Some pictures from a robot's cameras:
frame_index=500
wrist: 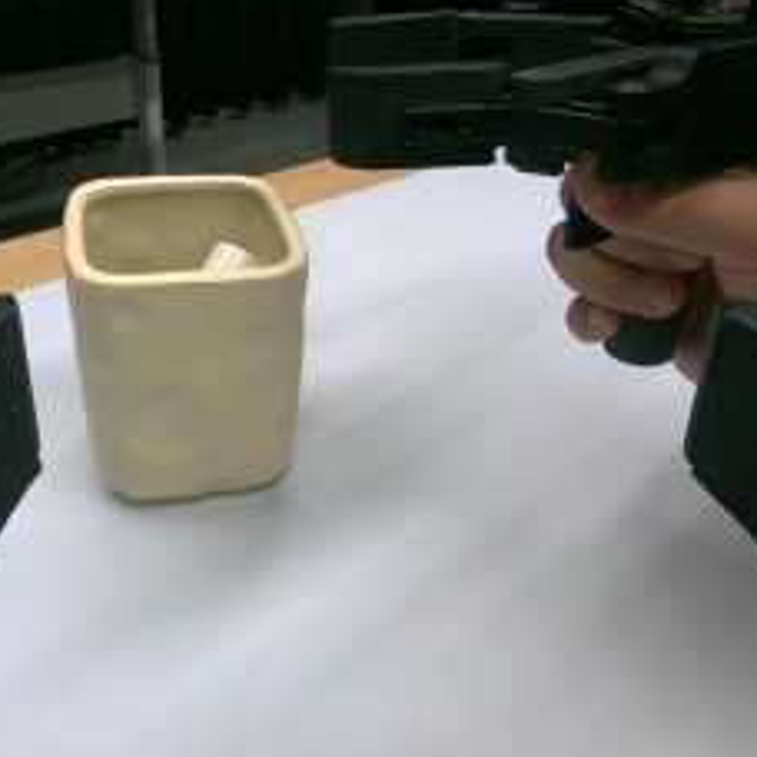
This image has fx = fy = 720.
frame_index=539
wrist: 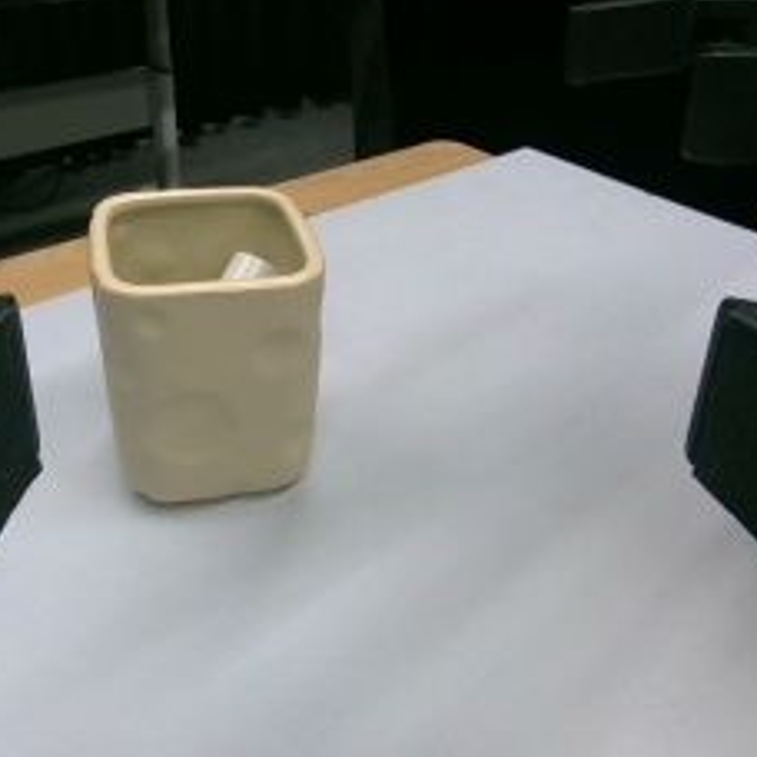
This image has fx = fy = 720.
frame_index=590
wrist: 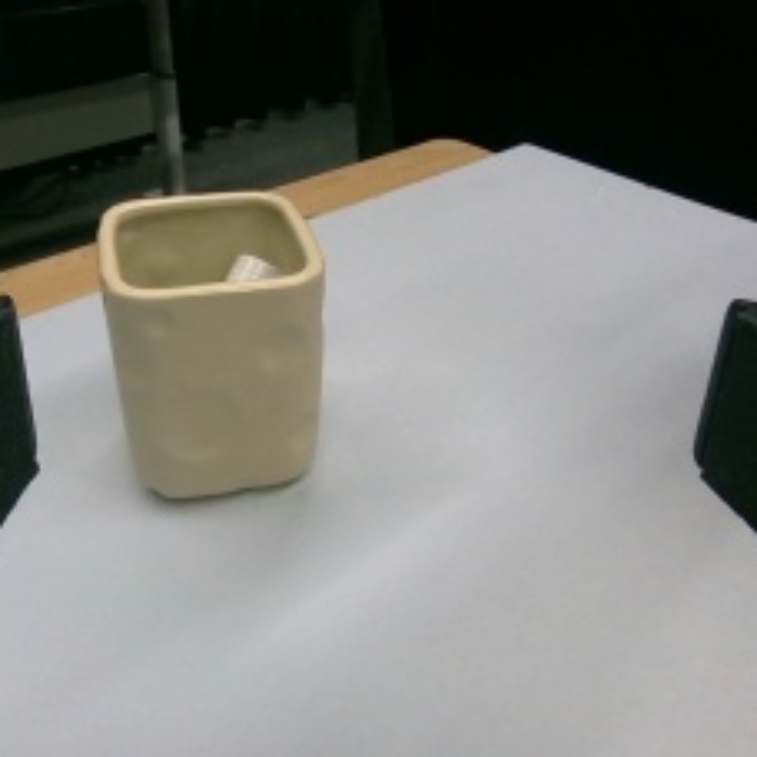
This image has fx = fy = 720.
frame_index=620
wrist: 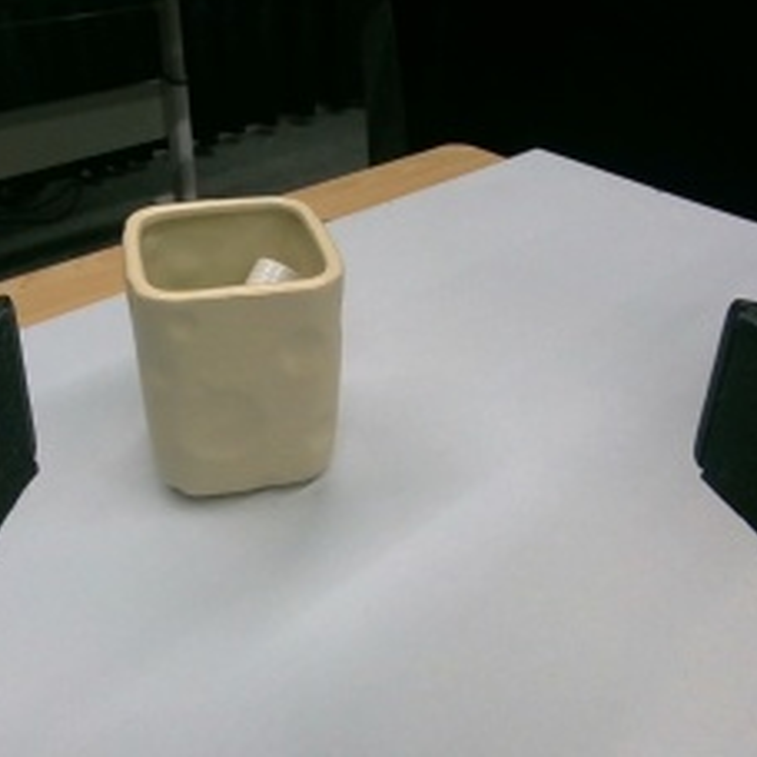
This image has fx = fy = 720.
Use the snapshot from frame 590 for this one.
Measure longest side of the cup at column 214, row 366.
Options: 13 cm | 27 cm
13 cm
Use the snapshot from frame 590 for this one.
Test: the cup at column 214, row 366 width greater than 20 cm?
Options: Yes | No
No
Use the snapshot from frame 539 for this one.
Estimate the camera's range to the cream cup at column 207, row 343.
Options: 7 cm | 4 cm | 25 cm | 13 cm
25 cm
